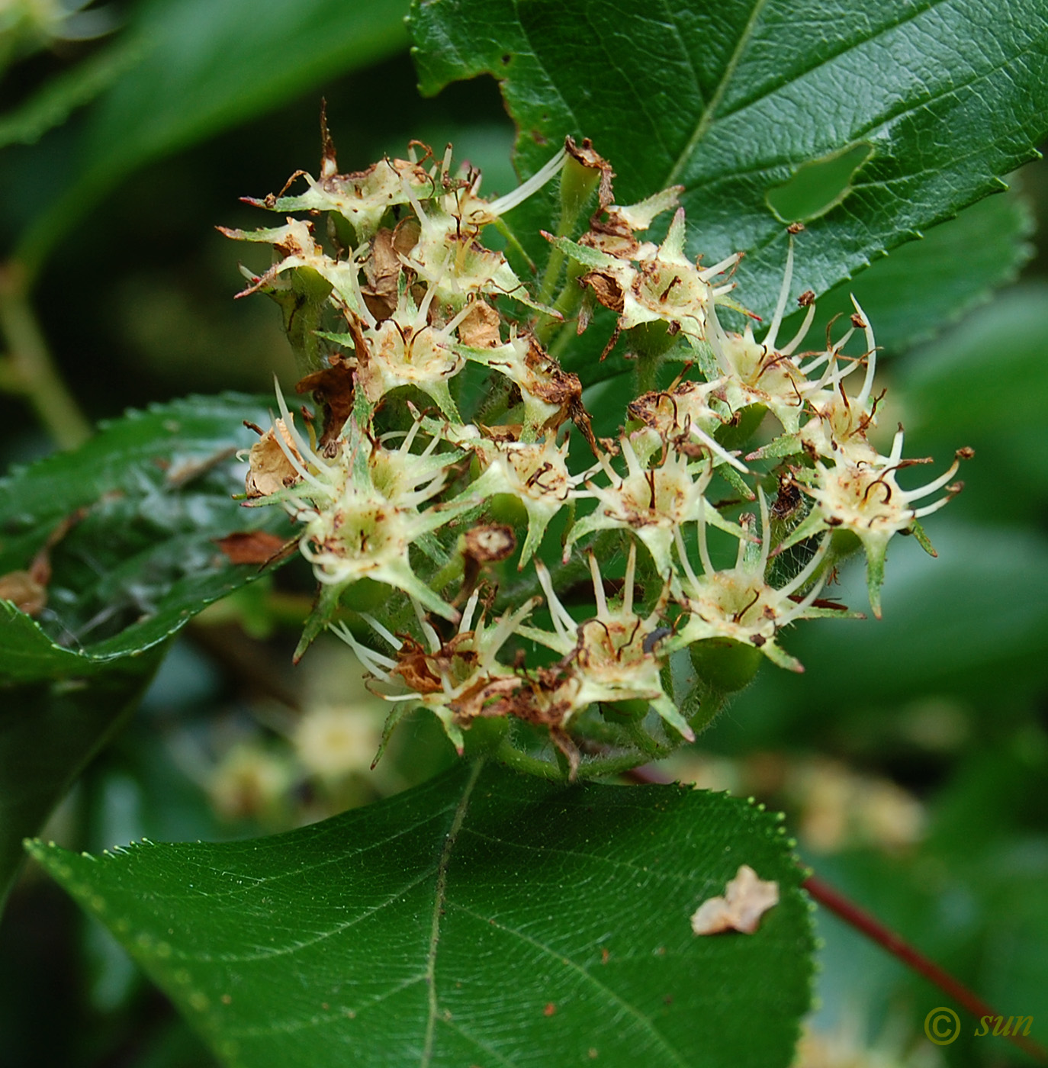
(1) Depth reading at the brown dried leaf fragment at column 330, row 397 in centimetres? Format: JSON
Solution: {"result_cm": 15.0}
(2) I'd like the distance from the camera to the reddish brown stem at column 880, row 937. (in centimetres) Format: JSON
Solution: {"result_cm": 18.2}
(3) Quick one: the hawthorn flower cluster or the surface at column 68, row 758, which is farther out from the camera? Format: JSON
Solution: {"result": "surface at column 68, row 758"}
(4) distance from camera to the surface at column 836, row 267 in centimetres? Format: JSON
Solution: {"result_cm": 16.4}
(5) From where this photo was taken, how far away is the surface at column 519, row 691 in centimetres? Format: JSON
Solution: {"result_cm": 13.9}
